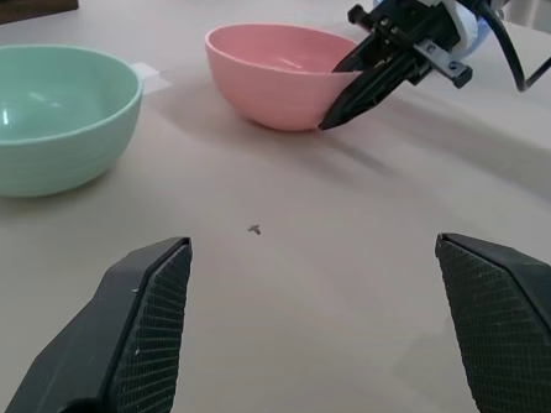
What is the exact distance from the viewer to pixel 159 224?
0.905ft

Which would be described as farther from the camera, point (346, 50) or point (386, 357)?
point (346, 50)

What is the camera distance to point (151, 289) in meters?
0.076

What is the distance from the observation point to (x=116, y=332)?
67 mm

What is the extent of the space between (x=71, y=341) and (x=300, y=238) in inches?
8.43

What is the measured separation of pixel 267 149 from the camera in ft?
1.147

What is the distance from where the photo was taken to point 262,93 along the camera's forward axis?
33.4cm

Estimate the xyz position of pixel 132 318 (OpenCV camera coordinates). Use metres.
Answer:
(-0.020, 0.016, 0.069)

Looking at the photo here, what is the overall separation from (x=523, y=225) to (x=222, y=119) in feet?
0.735

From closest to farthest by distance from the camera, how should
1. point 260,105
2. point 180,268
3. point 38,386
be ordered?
point 38,386
point 180,268
point 260,105

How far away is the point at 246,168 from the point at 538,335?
0.886 ft

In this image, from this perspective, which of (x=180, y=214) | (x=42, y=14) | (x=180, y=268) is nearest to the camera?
(x=180, y=268)

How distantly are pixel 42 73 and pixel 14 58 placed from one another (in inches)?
0.76

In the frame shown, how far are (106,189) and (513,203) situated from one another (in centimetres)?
26.2

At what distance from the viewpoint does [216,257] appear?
258 millimetres

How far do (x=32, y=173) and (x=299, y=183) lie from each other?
15.6 centimetres

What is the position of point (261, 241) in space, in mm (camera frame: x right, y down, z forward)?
(-8, 20, 271)

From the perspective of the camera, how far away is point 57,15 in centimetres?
55.6

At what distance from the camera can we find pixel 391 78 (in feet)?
1.100

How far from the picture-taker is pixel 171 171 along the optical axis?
319 mm

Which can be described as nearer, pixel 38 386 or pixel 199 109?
pixel 38 386

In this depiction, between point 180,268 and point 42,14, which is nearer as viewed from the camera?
point 180,268

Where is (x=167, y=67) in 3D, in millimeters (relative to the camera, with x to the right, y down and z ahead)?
(-100, -128, 453)
